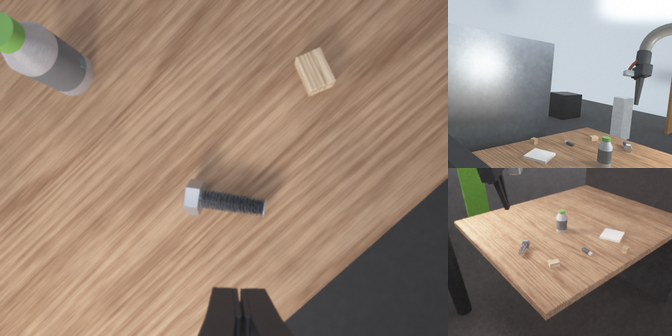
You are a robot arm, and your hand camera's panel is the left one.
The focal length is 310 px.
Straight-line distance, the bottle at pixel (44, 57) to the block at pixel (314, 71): 254mm.
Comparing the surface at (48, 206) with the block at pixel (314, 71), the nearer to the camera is the block at pixel (314, 71).
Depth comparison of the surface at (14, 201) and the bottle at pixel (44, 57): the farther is the surface at (14, 201).
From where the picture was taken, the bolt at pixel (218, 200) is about 298mm away.
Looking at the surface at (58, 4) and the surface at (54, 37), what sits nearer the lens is the surface at (54, 37).
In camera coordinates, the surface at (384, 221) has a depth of 297mm.
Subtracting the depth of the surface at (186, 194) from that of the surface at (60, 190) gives 55mm.
